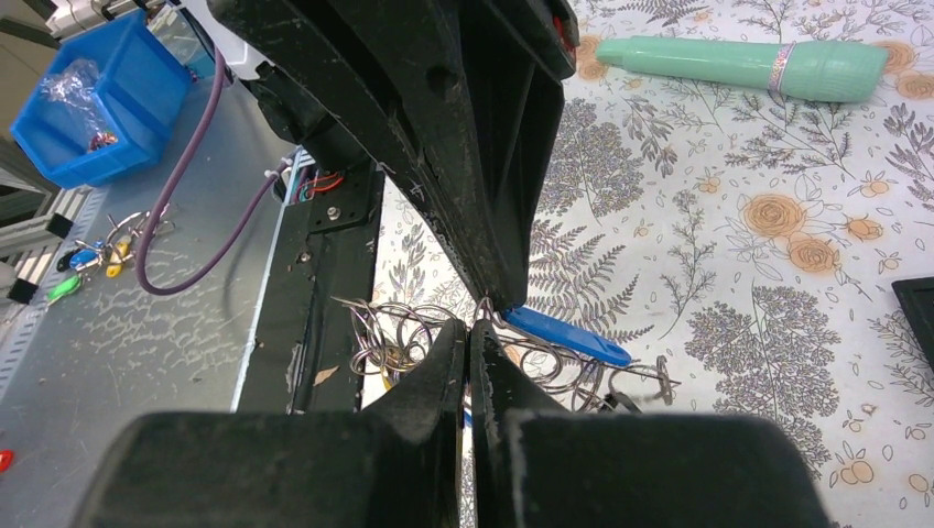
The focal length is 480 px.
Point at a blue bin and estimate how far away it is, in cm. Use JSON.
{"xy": [144, 83], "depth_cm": 68.4}
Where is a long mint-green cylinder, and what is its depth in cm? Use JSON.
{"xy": [832, 72], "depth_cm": 35.9}
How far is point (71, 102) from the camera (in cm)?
65.5
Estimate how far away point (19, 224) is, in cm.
67.6
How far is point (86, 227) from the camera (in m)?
0.666
